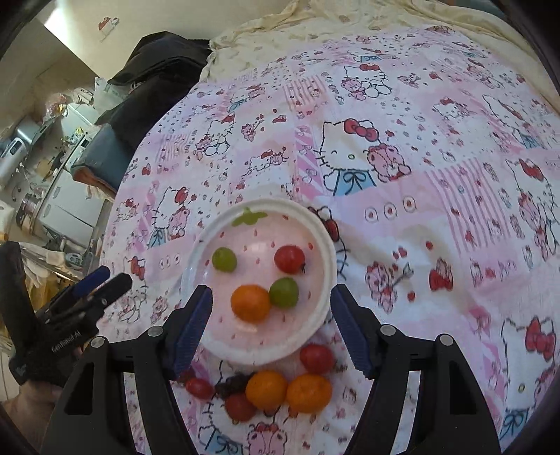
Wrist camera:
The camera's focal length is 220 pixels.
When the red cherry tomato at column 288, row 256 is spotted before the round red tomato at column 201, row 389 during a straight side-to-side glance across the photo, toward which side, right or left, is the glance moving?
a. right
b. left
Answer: b
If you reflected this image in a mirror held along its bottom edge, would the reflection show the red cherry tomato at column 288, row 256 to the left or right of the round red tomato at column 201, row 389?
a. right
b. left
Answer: a
